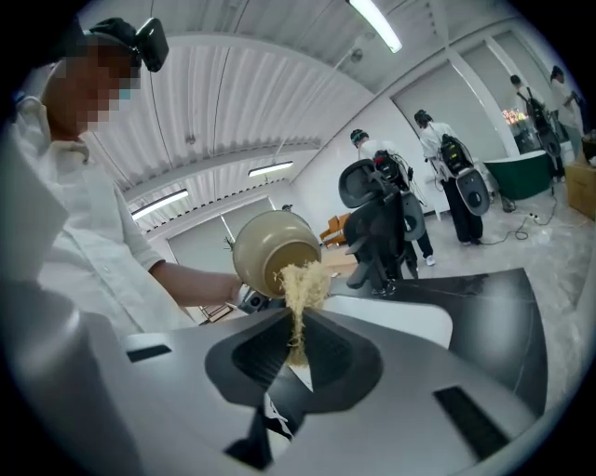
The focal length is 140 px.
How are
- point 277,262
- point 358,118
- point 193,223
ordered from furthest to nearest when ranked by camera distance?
1. point 193,223
2. point 358,118
3. point 277,262

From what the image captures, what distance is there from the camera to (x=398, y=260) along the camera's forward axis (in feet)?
2.07

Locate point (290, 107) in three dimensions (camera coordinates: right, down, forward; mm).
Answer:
(-154, -2187, 1836)

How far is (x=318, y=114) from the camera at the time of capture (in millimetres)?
2286

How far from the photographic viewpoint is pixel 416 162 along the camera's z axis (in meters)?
2.13

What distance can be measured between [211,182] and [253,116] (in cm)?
175.5

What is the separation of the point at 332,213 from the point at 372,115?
9.083ft

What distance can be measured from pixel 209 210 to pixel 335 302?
4157mm

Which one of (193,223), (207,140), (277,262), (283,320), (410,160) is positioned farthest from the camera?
(193,223)

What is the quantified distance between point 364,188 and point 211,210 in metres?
4.10

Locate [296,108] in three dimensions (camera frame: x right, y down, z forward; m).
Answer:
(-0.047, -2.246, 1.909)

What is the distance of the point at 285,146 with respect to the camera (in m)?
2.94

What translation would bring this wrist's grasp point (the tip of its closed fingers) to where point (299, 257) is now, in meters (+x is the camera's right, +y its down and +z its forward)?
(0.007, -0.033, 0.033)

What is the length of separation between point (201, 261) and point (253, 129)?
3341 millimetres

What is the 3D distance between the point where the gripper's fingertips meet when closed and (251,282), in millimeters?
52

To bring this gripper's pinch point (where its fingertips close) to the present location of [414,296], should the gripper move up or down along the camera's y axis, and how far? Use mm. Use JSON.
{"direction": "down", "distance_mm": 103}

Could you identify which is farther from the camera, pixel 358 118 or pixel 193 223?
pixel 193 223

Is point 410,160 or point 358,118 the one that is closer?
point 410,160

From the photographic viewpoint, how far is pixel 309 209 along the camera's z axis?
474.2 cm

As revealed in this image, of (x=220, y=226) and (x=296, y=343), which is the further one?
(x=220, y=226)

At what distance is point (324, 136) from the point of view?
10.497ft

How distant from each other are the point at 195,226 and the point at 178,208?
26.51 inches

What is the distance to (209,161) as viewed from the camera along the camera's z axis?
6.793ft

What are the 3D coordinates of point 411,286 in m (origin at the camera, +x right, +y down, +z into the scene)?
(0.325, 0.142, 0.333)

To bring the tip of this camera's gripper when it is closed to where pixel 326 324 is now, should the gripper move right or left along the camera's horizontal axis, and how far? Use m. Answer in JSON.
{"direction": "right", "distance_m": 0.024}

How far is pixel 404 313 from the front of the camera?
0.28 metres

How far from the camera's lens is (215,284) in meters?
0.26
